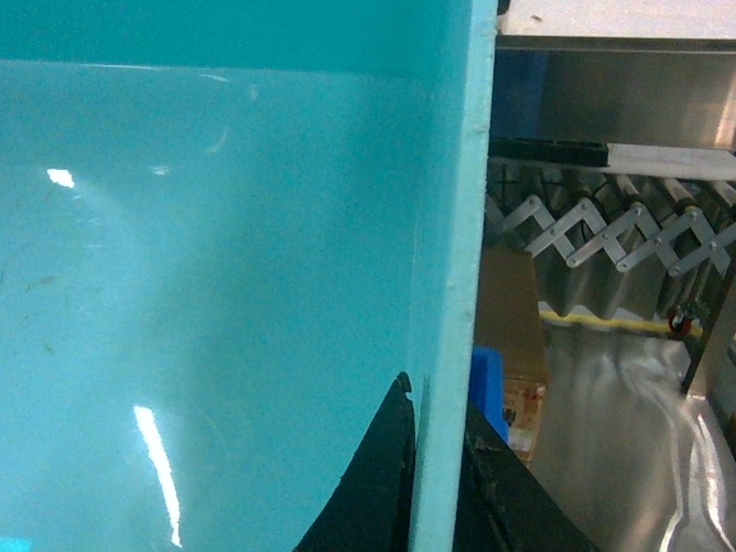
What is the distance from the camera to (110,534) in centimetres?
15.3

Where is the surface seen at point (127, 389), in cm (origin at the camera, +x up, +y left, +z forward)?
(-3.5, 7.5, 16.2)

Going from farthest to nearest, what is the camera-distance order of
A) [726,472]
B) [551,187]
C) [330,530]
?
1. [551,187]
2. [726,472]
3. [330,530]

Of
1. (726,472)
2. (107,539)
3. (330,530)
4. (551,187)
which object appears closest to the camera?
(330,530)

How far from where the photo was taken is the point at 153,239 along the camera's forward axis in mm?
172

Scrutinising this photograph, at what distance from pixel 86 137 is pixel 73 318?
0.063 meters

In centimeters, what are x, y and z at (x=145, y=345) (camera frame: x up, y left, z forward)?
(-2.2, 7.1, 16.5)

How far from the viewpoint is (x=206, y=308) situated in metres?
0.166

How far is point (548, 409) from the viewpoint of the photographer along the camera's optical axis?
41.27 inches

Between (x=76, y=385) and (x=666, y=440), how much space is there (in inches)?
41.69

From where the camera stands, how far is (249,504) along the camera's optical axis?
0.151 meters

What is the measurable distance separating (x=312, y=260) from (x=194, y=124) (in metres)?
0.064

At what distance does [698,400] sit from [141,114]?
3.832 feet

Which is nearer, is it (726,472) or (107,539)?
(107,539)

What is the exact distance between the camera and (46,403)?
0.162 m

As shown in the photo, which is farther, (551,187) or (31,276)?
(551,187)

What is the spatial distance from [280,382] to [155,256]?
6.0 cm

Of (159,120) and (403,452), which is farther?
(159,120)

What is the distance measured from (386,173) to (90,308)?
0.349ft

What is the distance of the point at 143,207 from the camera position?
0.573 feet

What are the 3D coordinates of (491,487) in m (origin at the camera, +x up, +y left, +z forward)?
(-0.029, -0.017, 0.070)

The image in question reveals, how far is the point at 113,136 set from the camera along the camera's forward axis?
0.178 metres

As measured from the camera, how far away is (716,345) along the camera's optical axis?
3.124 feet
